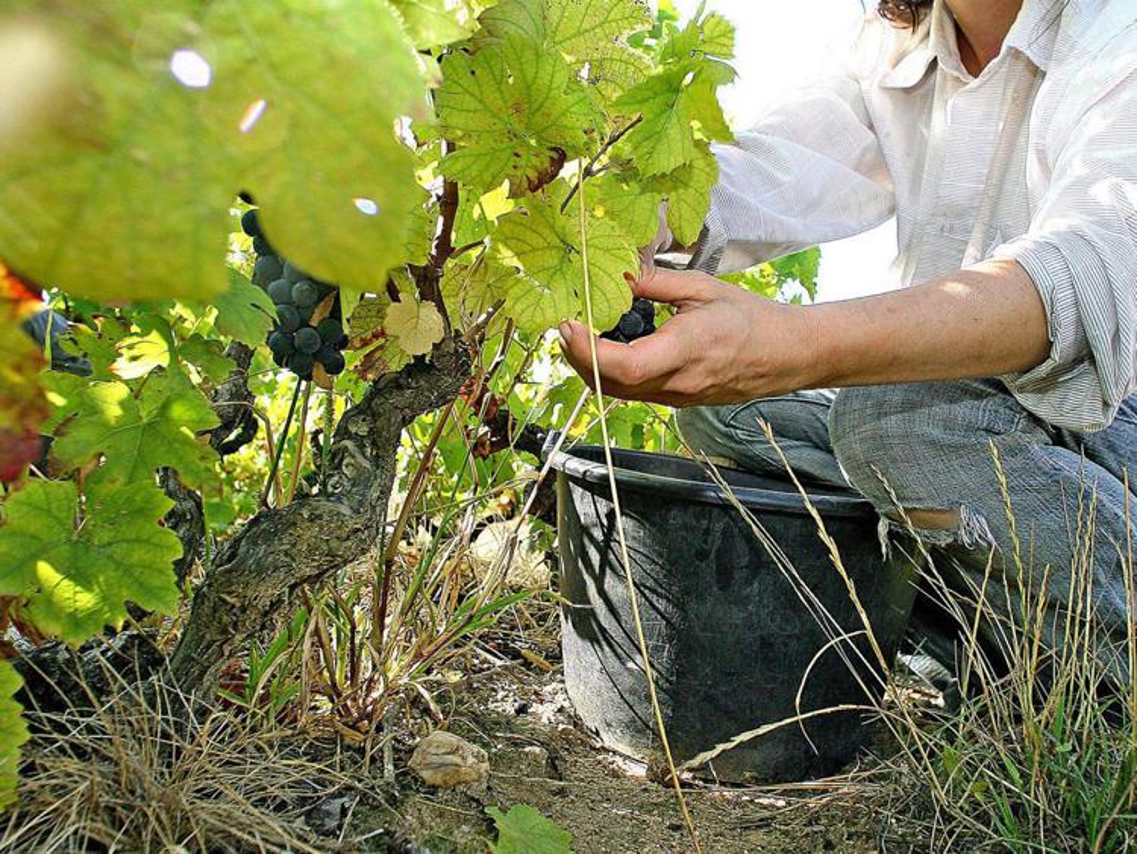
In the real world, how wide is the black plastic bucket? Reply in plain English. 0.38 m
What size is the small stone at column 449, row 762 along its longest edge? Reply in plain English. Estimated 0.07 m.
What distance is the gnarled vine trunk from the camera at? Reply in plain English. Its depth is about 1.30 m.
